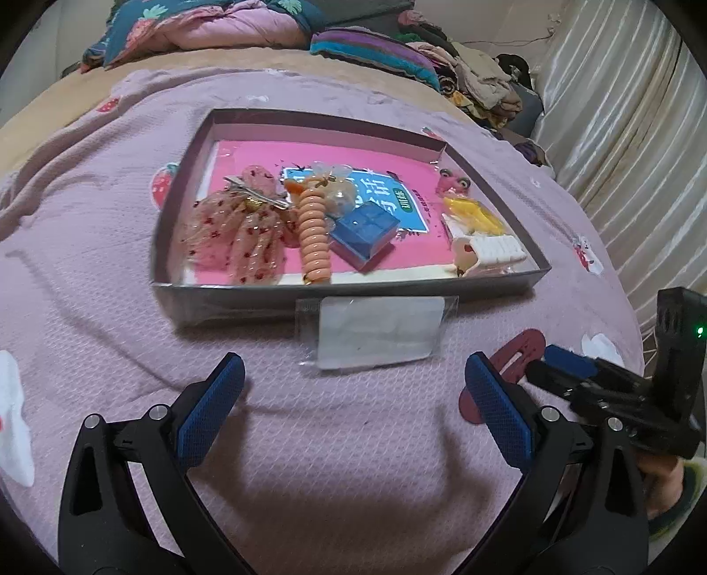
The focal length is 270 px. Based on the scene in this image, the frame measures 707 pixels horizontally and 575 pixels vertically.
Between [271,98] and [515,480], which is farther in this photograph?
[271,98]

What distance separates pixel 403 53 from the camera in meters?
0.864

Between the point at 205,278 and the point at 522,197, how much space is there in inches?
18.64

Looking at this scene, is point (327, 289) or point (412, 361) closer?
point (327, 289)

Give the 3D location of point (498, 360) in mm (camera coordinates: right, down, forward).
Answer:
(108, 58, 177)

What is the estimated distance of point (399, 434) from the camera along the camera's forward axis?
0.423ft

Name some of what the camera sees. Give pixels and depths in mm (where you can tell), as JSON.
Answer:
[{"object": "tray", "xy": [248, 305], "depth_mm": 120}, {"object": "clear packet", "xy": [376, 332]}, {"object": "frilly bow", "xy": [239, 230], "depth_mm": 141}]

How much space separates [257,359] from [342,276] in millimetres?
76

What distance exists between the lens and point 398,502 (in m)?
0.104

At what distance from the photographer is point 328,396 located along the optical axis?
131mm

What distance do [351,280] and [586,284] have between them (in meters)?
0.391

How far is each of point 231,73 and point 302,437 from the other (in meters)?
0.598

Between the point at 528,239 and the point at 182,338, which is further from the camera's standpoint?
the point at 528,239

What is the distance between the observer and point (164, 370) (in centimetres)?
10.8

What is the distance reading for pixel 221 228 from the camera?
136 millimetres

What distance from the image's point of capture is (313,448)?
113mm

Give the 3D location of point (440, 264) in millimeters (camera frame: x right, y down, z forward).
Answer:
(72, -14, 215)

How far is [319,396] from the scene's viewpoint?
5.09 inches
